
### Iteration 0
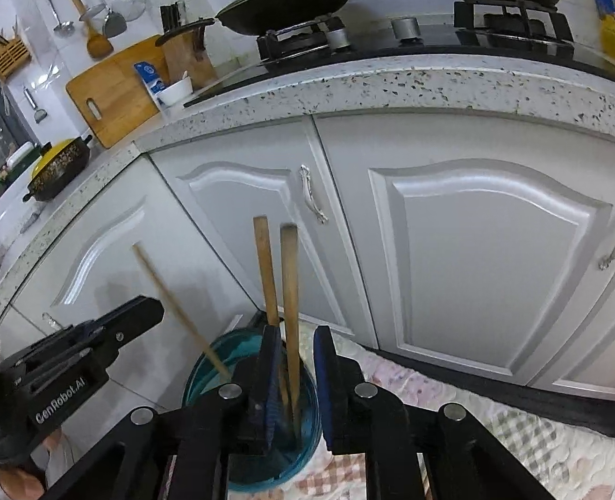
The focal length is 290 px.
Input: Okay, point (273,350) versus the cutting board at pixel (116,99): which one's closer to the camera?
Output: Point (273,350).

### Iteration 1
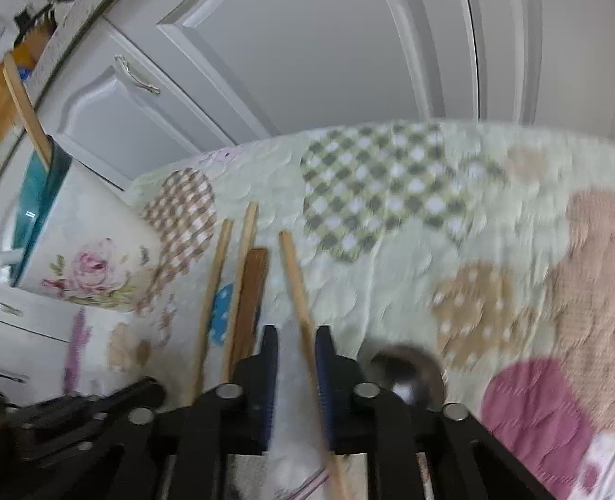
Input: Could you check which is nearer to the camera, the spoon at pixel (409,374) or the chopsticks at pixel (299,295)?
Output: The spoon.
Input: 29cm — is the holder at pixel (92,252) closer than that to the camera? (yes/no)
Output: Yes.

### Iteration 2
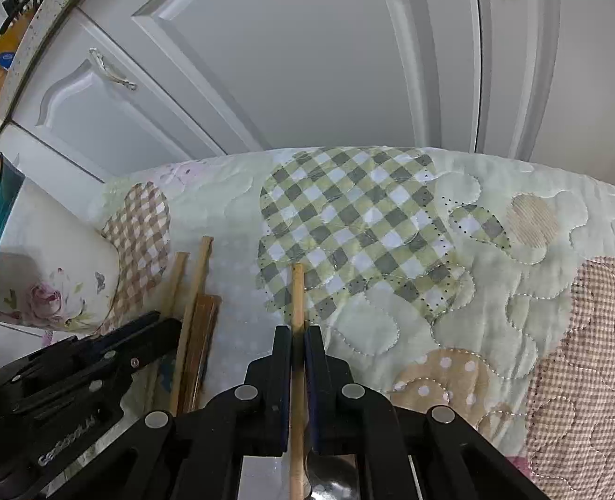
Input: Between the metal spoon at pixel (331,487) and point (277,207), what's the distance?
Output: Approximately 14.5cm.
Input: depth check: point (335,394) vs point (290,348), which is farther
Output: Point (290,348).
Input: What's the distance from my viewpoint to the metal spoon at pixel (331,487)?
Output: Approximately 9.5cm.
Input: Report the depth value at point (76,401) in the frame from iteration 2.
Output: Approximately 7.5cm.
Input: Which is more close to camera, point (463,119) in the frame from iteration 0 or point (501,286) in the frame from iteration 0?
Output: Point (463,119) in the frame from iteration 0.

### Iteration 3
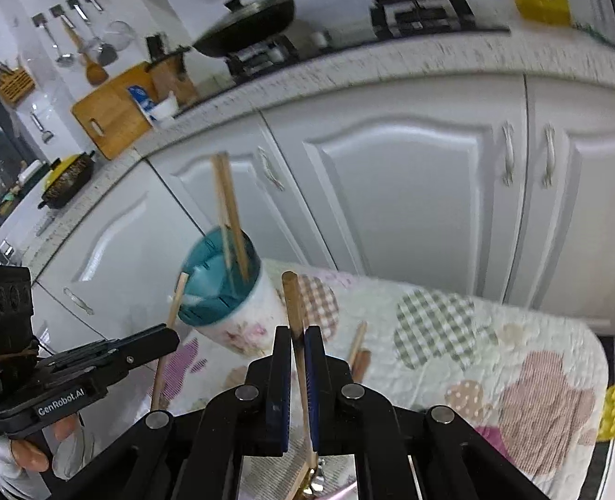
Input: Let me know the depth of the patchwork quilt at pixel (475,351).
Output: Approximately 26.0cm.
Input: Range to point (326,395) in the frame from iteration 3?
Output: Approximately 7.6cm.
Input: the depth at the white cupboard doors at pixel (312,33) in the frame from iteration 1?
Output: Approximately 29.4cm.
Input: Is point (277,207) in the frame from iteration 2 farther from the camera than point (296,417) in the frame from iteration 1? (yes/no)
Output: Yes.
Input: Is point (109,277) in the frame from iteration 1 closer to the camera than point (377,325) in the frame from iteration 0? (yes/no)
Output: Yes.
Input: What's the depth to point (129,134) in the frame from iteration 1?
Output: Approximately 49.1cm.
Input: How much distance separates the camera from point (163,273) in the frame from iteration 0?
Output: Approximately 66.9cm.
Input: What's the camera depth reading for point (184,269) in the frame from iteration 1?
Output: Approximately 20.8cm.
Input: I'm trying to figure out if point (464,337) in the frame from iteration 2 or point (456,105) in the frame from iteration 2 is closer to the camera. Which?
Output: Point (464,337) in the frame from iteration 2.
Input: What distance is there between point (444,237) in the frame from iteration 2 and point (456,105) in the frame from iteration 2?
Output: Approximately 31.3cm.
